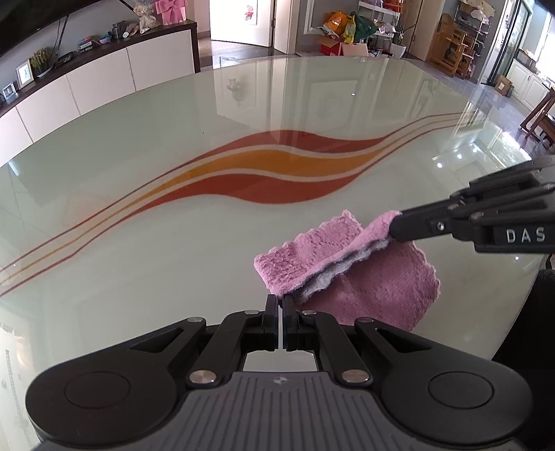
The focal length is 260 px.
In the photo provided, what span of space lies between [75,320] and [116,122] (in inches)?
12.75

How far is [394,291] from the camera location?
6.91 inches

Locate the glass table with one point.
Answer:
(173, 215)

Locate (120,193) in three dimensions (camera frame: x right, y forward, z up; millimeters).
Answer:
(-181, 252, 54)

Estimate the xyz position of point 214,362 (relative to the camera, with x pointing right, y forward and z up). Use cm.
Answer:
(-1.9, 6.6, -3.4)

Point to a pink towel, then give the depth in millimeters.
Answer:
(375, 278), 179 millimeters

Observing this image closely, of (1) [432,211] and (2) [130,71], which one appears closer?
(1) [432,211]

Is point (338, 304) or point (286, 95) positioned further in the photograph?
point (286, 95)

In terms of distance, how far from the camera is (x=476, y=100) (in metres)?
1.91

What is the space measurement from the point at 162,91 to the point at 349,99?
0.34m

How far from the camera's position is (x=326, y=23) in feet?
4.94

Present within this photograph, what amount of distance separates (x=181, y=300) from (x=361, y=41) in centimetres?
234.6

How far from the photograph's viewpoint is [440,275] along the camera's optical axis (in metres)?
0.22

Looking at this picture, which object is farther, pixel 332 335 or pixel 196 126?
pixel 196 126

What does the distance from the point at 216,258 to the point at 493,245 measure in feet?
0.66

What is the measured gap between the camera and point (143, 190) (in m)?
0.26

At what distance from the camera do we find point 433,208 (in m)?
0.14

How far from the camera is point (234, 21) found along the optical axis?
1746 mm

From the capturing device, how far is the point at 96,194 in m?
0.25
